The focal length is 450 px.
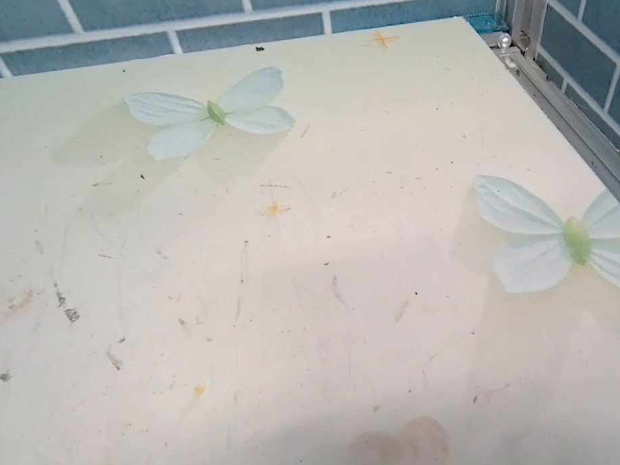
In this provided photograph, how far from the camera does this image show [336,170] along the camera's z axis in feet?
0.91

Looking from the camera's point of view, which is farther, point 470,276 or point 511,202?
point 511,202

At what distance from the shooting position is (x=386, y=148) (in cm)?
28.7

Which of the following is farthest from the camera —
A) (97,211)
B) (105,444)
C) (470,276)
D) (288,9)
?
(288,9)

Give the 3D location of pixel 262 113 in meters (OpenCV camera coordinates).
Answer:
(-0.027, -0.073, 0.330)

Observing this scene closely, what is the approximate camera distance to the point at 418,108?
0.31 m

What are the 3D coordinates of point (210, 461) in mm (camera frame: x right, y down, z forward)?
(-35, 78, 171)

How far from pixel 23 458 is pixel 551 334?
21.2 centimetres

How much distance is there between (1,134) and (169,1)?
0.15 m

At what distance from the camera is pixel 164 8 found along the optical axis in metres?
0.41

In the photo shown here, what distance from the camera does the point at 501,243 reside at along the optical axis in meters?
0.22

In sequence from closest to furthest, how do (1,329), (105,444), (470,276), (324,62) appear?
(105,444)
(470,276)
(1,329)
(324,62)

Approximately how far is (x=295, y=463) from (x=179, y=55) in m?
0.33

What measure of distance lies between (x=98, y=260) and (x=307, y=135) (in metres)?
0.14

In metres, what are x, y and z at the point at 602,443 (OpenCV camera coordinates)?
(0.110, 0.074, 0.145)

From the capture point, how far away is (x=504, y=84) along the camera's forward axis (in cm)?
32.9

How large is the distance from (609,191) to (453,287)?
147 millimetres

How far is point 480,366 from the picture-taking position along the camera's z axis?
176mm

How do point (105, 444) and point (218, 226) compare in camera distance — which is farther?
point (218, 226)

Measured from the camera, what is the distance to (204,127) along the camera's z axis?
1.067 ft

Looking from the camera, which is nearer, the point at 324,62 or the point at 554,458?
the point at 554,458

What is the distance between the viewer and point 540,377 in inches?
6.61

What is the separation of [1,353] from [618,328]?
269 millimetres
